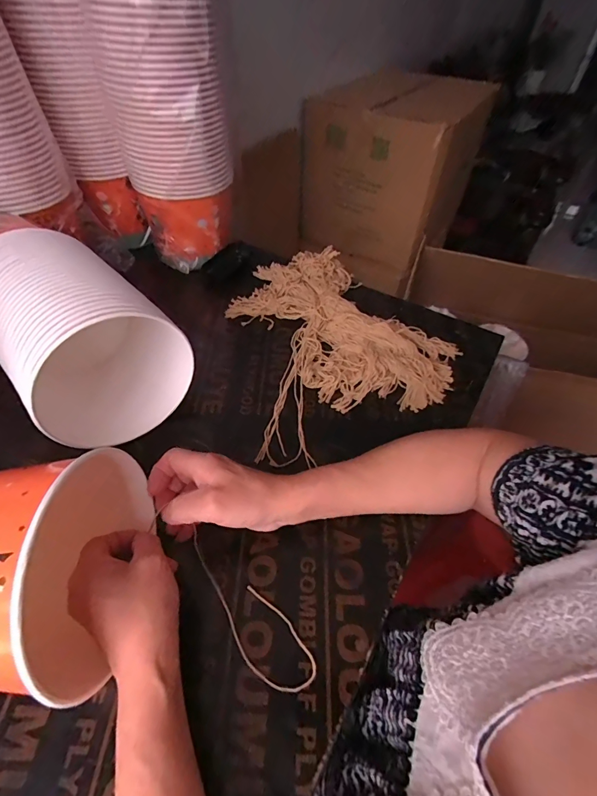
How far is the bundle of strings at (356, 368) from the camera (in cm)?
54.9
